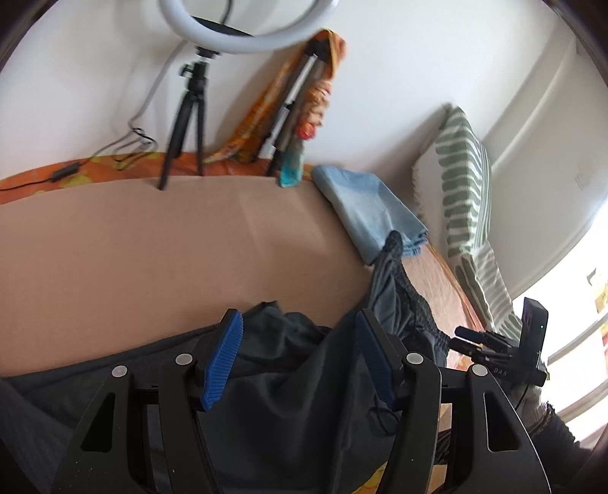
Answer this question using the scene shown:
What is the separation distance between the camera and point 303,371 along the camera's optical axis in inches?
7.22

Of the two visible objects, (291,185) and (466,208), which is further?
(466,208)

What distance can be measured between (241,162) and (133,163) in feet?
0.700

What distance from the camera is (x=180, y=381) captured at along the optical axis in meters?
0.060

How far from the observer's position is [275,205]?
0.358m

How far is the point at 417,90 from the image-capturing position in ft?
1.693

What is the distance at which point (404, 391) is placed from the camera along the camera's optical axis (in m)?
0.059

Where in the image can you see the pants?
(289, 380)

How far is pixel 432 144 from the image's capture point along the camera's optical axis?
595mm

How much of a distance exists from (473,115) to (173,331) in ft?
4.001

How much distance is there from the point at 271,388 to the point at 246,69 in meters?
0.472

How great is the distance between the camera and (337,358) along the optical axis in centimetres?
19.8

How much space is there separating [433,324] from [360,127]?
0.559m

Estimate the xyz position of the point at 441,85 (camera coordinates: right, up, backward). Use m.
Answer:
(0.463, 0.550, -0.513)

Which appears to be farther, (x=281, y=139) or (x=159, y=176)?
(x=281, y=139)

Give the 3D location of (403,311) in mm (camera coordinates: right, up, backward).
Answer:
(127, -71, -263)

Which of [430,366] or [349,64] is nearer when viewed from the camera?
[430,366]

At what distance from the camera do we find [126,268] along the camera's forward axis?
0.201m
